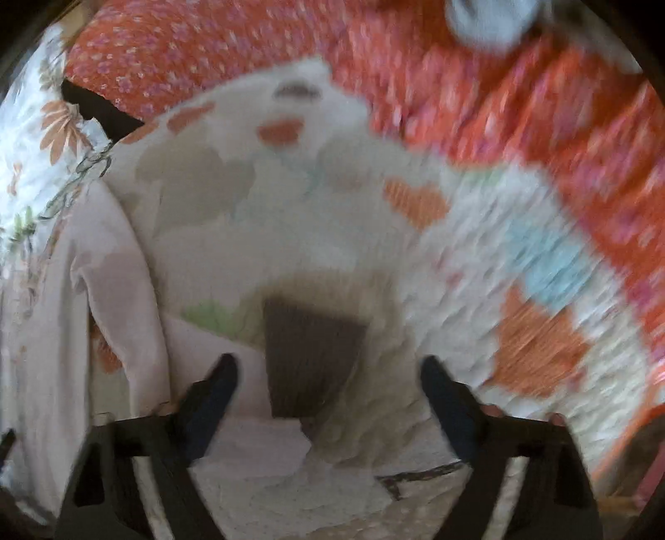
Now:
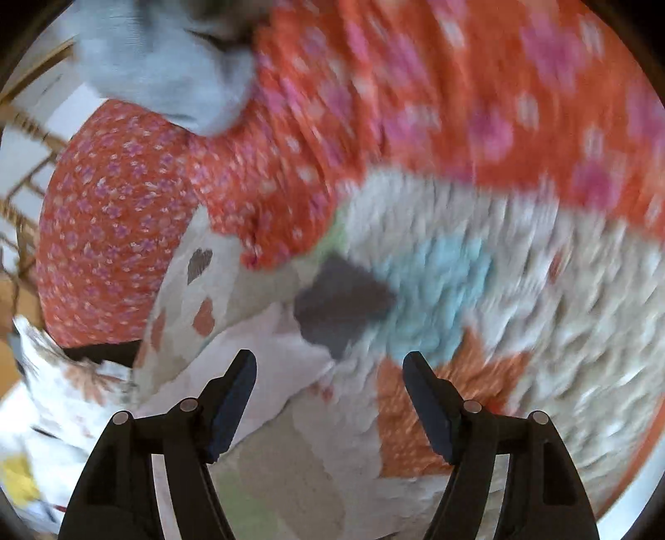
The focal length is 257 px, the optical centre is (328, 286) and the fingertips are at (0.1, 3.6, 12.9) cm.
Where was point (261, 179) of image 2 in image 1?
[443, 90]
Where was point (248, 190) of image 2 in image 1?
[419, 86]
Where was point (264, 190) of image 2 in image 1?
[440, 99]
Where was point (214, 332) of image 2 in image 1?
[293, 150]
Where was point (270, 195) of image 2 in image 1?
[444, 106]
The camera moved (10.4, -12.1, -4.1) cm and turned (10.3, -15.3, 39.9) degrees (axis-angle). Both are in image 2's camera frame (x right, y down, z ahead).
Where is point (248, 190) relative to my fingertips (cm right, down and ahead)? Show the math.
In image 1: (419, 86)
Lens distortion: too large to triangulate
Depth by eye ≈ 30.3 cm
Right of the camera ≈ -10.3 cm
Down from the camera ≈ -12.4 cm
From the fingertips = (right, down, depth) - fingertips = (-10.3, -12.4, 30.3) - (0.1, 3.6, 12.9) = (-10.4, -16.0, 17.4) cm
Is that point where the fingertips would close? no
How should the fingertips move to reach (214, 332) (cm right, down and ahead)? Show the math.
In image 1: (293, 150)
Lens distortion: too large to triangulate
Depth by eye ≈ 29.9 cm
Right of the camera ≈ -14.4 cm
Down from the camera ≈ 5.8 cm
From the fingertips = (right, down, depth) - fingertips = (-14.4, 5.8, 29.9) - (0.1, 3.6, 12.9) = (-14.5, 2.2, 17.0) cm
Is that point where the fingertips would close? no
